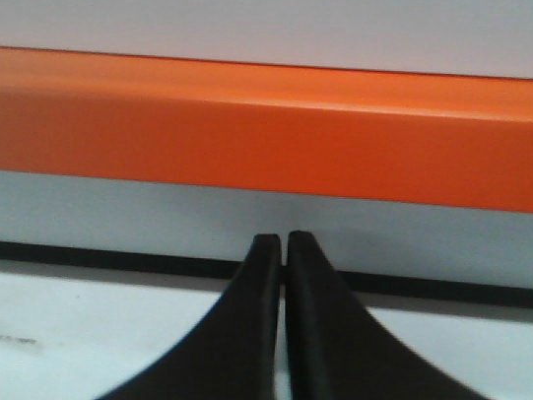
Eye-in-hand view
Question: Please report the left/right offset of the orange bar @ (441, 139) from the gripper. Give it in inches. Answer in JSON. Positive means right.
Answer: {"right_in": 1.4}

